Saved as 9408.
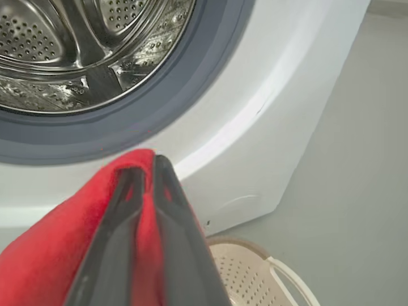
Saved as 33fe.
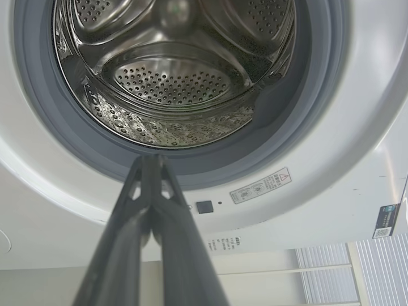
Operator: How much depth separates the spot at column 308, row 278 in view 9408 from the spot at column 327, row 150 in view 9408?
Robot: Roughly 23.4 cm farther from the camera.
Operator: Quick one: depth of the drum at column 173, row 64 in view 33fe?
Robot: The drum at column 173, row 64 in view 33fe sits about 68.3 cm away.
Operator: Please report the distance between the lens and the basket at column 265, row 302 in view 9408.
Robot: About 44.6 cm from the camera.
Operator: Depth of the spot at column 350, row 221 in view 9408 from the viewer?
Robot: 63.2 cm, roughly.
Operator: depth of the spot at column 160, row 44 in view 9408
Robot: Approximately 55.4 cm.
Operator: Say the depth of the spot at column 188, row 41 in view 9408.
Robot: Maybe 31.5 cm.
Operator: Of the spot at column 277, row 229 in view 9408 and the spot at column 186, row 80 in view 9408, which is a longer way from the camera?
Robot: The spot at column 277, row 229 in view 9408 is the more distant one.
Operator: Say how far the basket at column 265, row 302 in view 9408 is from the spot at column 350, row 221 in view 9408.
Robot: Around 29.1 cm.
